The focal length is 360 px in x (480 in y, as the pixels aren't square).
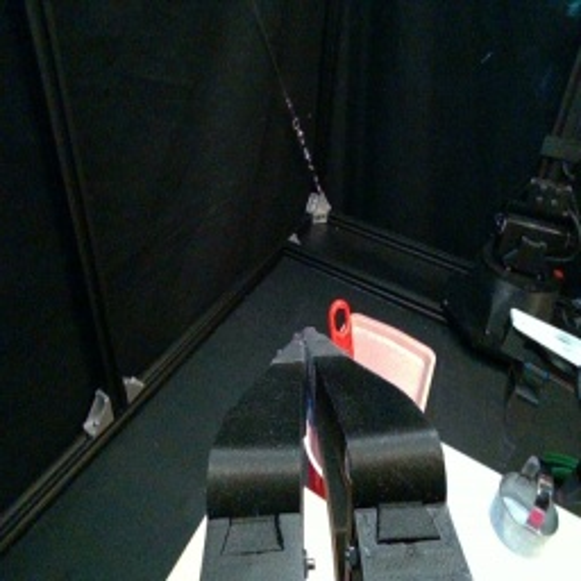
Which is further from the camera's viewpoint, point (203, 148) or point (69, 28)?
point (203, 148)

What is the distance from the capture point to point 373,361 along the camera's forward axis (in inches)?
21.69

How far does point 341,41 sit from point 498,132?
0.35 meters

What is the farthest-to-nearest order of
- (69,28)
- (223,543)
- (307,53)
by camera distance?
(307,53), (69,28), (223,543)

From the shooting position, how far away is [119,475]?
40.1 cm

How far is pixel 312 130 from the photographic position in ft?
2.57

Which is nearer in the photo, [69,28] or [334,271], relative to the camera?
[69,28]

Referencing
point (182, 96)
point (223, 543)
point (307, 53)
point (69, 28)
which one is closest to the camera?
point (223, 543)

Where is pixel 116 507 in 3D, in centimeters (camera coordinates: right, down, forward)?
(-18.7, 17.4, 37.7)

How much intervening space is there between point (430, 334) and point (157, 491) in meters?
0.46

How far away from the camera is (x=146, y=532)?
36.3cm

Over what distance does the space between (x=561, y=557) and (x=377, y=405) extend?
1.401 feet

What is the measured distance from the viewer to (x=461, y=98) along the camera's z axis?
0.69 meters

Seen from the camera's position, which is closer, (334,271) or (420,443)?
(420,443)

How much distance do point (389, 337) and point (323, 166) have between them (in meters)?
0.39

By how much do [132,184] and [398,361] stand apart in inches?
16.51

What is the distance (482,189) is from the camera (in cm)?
71.7

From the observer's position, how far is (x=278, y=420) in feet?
0.27

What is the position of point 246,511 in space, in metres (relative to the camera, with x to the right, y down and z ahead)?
(-0.009, 0.033, 0.070)

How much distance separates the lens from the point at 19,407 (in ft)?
1.13

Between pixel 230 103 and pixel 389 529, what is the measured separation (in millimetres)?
538

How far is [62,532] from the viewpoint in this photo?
35.7cm

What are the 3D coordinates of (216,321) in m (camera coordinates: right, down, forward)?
(-0.123, 0.037, 0.589)
